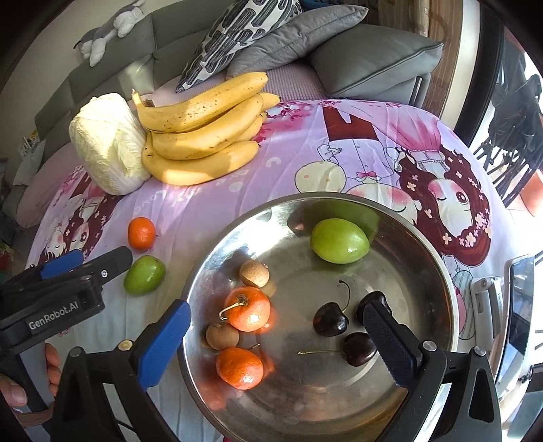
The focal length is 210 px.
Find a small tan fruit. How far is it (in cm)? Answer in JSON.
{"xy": [253, 272], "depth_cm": 17.0}
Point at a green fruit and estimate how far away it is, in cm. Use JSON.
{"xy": [338, 240], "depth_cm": 16.5}
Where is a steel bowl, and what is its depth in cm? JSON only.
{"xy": [314, 396], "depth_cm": 13.4}
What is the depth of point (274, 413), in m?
0.13
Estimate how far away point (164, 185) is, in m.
0.27
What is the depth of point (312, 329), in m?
0.16
